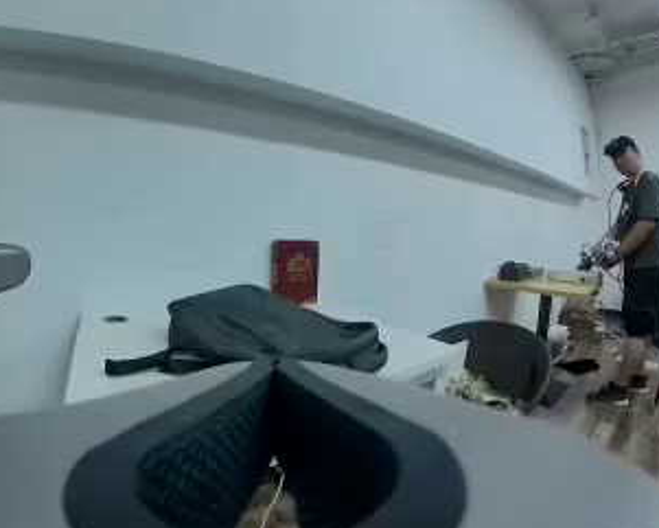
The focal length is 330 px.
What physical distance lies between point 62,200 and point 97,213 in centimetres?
10.3

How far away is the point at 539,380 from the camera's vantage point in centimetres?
113.8

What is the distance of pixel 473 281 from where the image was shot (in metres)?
1.91

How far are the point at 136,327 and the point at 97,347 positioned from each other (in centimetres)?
15.3

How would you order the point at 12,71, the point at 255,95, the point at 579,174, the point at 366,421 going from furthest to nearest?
the point at 579,174 → the point at 255,95 → the point at 12,71 → the point at 366,421

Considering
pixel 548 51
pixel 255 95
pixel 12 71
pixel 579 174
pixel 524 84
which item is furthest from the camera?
pixel 579 174

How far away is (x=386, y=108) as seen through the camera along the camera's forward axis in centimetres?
113.2

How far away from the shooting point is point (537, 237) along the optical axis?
2.45 meters

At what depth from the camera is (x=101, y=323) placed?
0.73 metres

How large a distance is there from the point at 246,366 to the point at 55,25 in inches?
35.70

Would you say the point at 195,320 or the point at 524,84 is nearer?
the point at 195,320

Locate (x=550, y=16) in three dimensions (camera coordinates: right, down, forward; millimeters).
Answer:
(2072, -2034, 2218)

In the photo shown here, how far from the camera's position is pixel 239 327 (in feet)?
2.25

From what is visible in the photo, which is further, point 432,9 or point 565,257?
point 565,257

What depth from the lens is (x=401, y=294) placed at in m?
1.53

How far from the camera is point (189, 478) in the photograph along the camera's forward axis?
76 millimetres

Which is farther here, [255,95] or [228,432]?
[255,95]

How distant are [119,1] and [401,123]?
107.7 cm

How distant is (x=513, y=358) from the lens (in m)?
1.26

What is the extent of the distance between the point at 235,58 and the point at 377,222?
2.792 feet

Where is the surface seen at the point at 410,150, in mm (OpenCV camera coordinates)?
(376, -499, 1435)

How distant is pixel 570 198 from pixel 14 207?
12.935ft

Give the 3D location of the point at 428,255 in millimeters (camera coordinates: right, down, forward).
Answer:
(474, -34, 1610)
